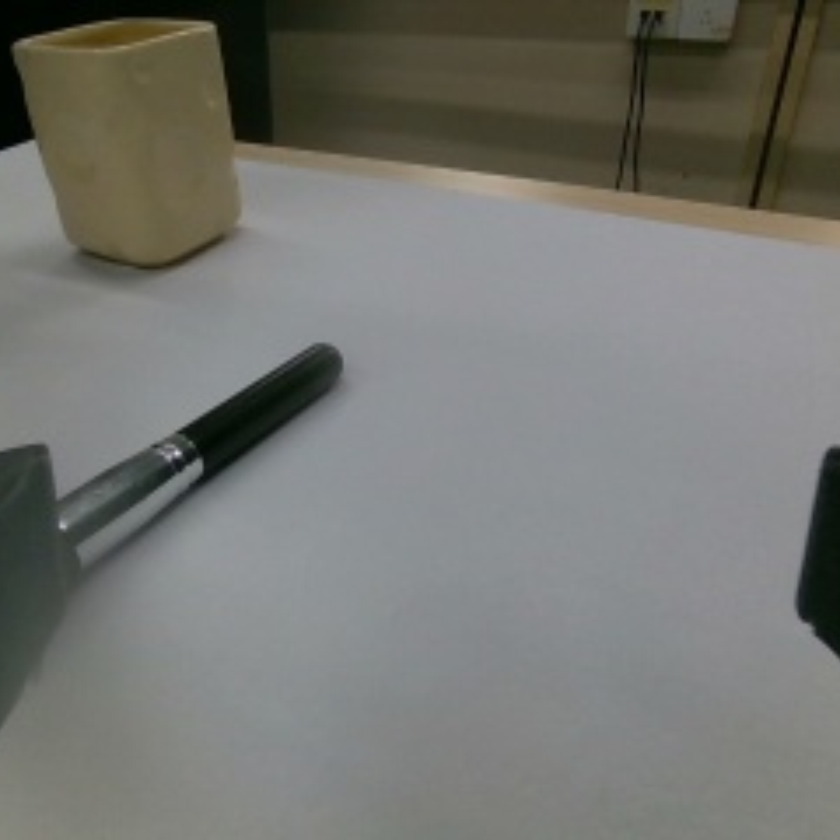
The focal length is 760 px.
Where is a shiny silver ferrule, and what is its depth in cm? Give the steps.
Position in the image: (120, 498)
Endpoints: (112, 471), (150, 521)
Apparent span = sqrt((150 - 112)^2 + (521 - 471)^2) = 63 px
Physical span ≈ 1.9 cm
Distance = focal length * physical span / apparent span = 760 * 1.9 / 63 = 22.9 cm
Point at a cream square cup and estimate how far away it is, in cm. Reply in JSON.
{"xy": [120, 78], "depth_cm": 34.3}
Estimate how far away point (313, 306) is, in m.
0.357
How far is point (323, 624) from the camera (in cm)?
20.3
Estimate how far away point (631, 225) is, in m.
0.414
